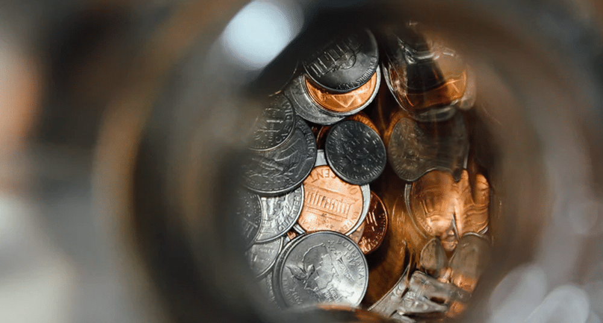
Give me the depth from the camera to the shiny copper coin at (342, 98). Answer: Maybe 15.2 cm.
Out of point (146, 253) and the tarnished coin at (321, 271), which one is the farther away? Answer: The tarnished coin at (321, 271) is further away.
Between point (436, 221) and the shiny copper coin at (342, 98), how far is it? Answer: About 4.2 cm, straight-line.
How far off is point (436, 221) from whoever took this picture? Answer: Approximately 13.4 cm.
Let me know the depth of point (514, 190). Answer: Around 10.5 cm.
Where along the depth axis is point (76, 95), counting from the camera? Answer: I'd estimate 8.4 cm.
